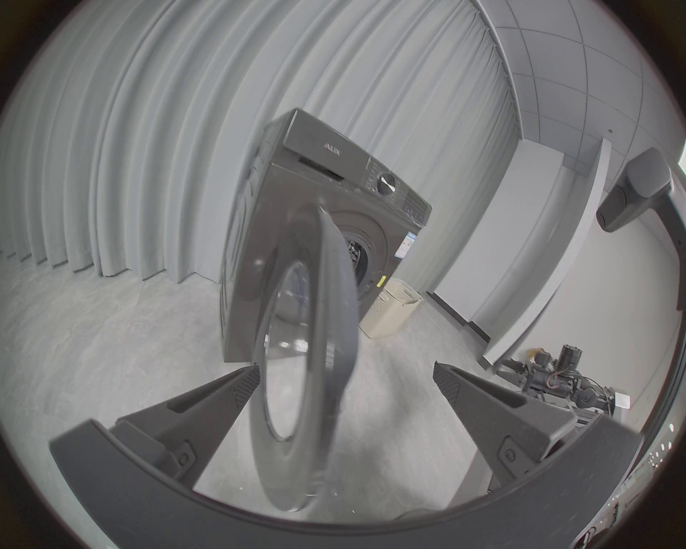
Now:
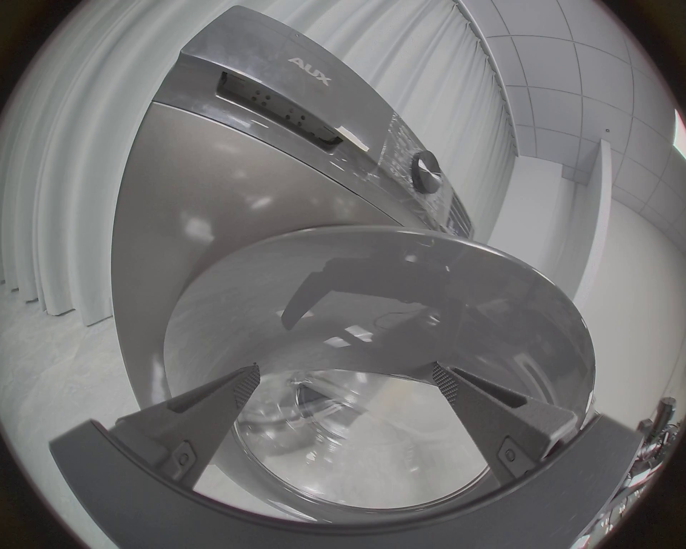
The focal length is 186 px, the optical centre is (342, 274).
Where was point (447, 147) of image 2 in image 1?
[441, 131]
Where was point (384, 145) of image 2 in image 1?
[363, 176]
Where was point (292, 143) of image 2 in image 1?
[325, 182]
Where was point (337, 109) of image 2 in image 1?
[342, 166]
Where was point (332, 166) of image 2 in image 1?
[340, 188]
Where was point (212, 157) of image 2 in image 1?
[297, 188]
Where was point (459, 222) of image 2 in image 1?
[413, 205]
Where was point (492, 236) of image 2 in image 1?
[487, 210]
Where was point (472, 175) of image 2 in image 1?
[466, 155]
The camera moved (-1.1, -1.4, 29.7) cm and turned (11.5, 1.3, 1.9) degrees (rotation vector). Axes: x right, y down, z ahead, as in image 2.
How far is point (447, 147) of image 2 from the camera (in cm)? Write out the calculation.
In image 1: (441, 131)
Lens distortion: too large to triangulate
Depth ~ 93.6 cm
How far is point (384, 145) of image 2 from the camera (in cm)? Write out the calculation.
In image 1: (363, 176)
Lens distortion: too large to triangulate
Depth ~ 17.6 cm
